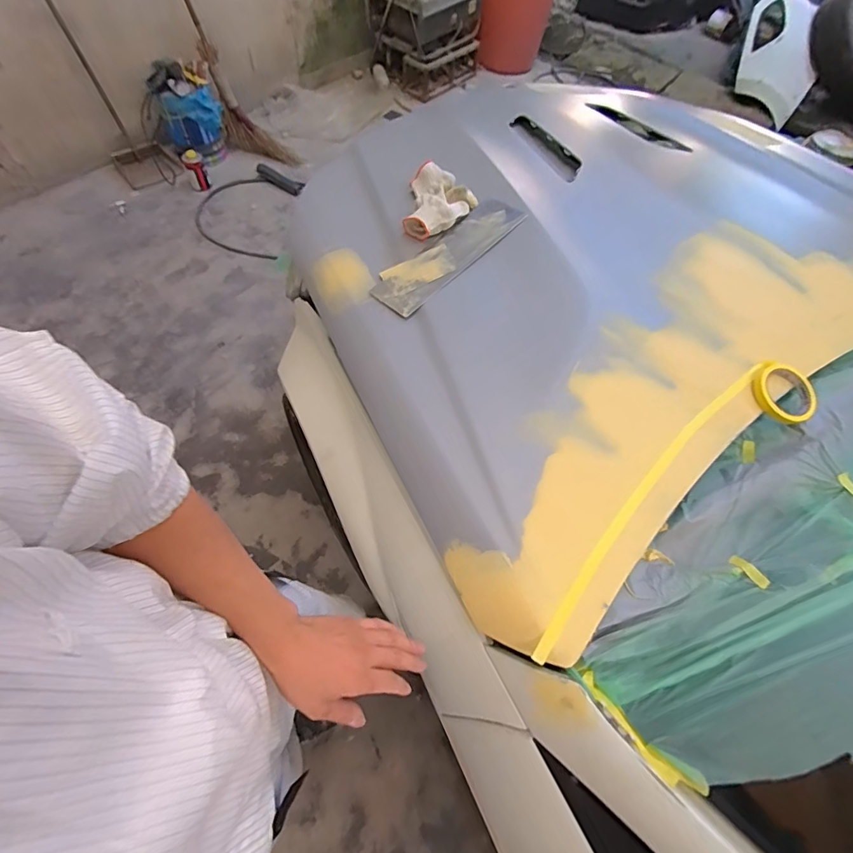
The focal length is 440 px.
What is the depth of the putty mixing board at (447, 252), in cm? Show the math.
Edge pixels: (383, 304), (504, 203)
Actual size ≈ 29.3 cm
Size in the image = sqrt((504 - 383)^2 + (304 - 203)^2) = 158 px
Distance from the camera = focal length * actual size / size in the image = 440 * 29.3 / 158 = 81.6 cm
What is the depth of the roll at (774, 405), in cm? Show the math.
Edge pixels: (752, 393), (815, 393)
Actual size ≈ 10.0 cm
Size in the image = 815 - 752 = 63 px
Distance from the camera = focal length * actual size / size in the image = 440 * 10.0 / 63 = 69.8 cm
